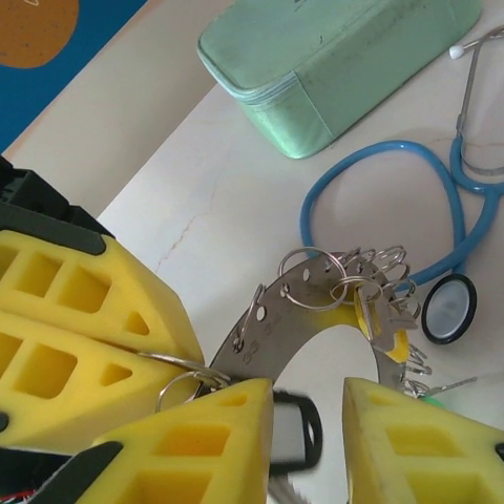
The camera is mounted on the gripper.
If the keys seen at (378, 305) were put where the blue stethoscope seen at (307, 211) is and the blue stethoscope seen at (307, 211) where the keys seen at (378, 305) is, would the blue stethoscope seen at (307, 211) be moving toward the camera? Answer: yes
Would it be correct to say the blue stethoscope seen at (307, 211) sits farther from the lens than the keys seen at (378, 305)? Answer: yes
